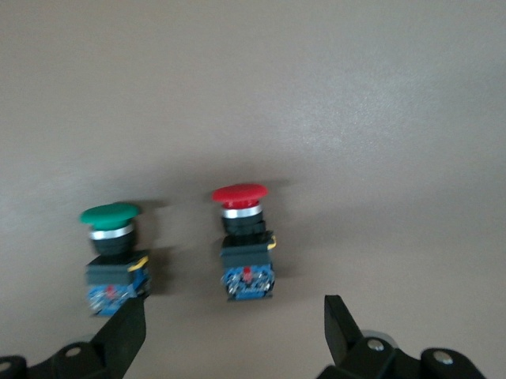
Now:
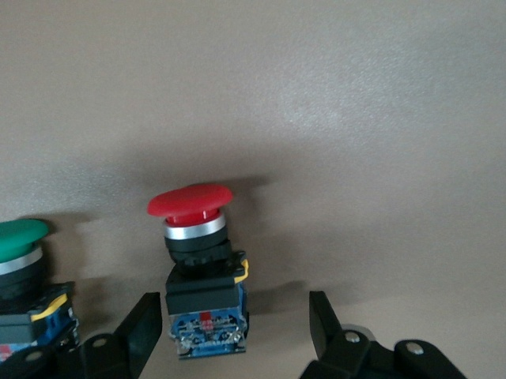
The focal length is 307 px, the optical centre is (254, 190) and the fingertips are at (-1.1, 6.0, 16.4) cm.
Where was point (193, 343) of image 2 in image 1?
[237, 289]
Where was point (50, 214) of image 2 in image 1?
[138, 201]
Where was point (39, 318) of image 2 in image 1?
[132, 270]
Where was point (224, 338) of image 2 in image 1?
[258, 286]
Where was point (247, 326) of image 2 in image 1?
[275, 278]
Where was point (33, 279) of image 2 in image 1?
[128, 244]
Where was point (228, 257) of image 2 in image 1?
[263, 232]
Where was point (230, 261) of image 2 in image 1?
[264, 235]
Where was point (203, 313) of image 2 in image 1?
[245, 268]
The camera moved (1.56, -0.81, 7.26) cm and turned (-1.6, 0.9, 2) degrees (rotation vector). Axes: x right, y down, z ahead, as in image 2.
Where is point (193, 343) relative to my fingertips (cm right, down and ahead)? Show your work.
Same point in image 1: (237, 289)
Lens distortion: small
With the camera's turn undone = (237, 289) rotated by (1.6, -0.9, -2) degrees = (236, 280)
Disparity in y = 280 - 343 = -63 px
Pixels from centre = 280 - 190 = 90 px
Depth = (focal length * move down - pixels from centre * move ahead) / disparity = (307 * (-0.81) - 90 * 7.26) / (-63) = (-248.67 - 653.4) / (-63) = -902.07 / (-63) = 14.3 cm
Right of the camera = (x - centre x) * depth / focal length = (193 - 254) * 14.3 / 307 = -2.8 cm
Down from the camera = (y - centre y) * depth / focal length = (343 - 190) * 14.3 / 307 = 7.1 cm
Offset = (right, down, depth) - fingertips = (-2.8, 7.1, 14.3) - (-1.1, 6.0, 16.4) = (-1.7, 1.1, -2.1) cm
Between the fingers? yes
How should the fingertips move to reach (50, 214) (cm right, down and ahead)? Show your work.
Same point in image 1: (138, 201)
Lens distortion: small
With the camera's turn undone = (138, 201) rotated by (1.6, -0.9, -2) degrees = (133, 197)
Disparity in x = 133 - 50 = 83 px
Pixels from centre = 133 - 254 = -121 px
Depth = (focal length * move right - pixels from centre * move ahead) / disparity = (307 * 1.56 - (-121) * 7.26) / 83 = (478.92 - (-878.46)) / 83 = 1357.38 / 83 = 16.4 cm
Right of the camera = (x - centre x) * depth / focal length = (50 - 254) * 16.4 / 307 = -10.9 cm
Down from the camera = (y - centre y) * depth / focal length = (214 - 190) * 16.4 / 307 = 1.3 cm
Offset = (right, down, depth) - fingertips = (-10.9, 1.3, 16.4) - (-1.1, 6.0, 16.4) = (-9.8, -4.7, 0.0) cm
Between the fingers? no
